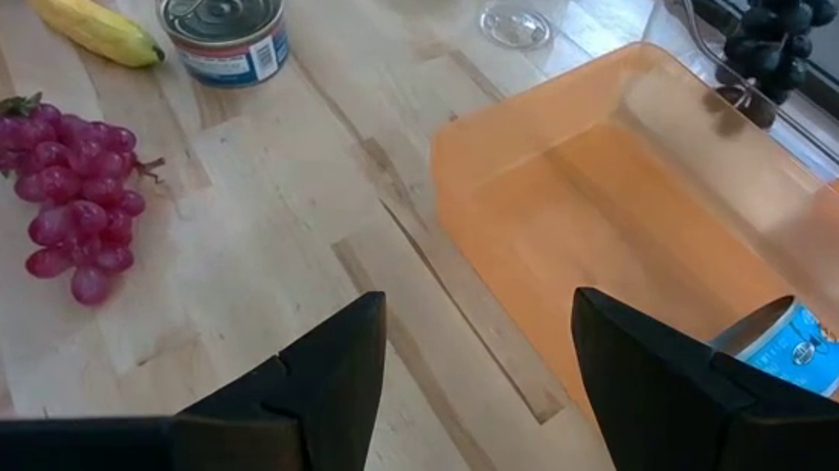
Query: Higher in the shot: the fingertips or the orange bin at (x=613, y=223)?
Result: the orange bin at (x=613, y=223)
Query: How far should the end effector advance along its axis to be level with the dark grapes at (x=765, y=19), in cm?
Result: around 24.0 centimetres
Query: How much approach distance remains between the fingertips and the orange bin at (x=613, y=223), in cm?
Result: around 22.2 centimetres
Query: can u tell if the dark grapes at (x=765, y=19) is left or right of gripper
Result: right
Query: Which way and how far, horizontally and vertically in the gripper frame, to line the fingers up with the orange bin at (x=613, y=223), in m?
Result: 0.105 metres to the right; 0.057 metres down
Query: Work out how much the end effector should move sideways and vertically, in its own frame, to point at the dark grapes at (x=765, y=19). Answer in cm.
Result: 19.1 centimetres to the right; 7.2 centimetres up
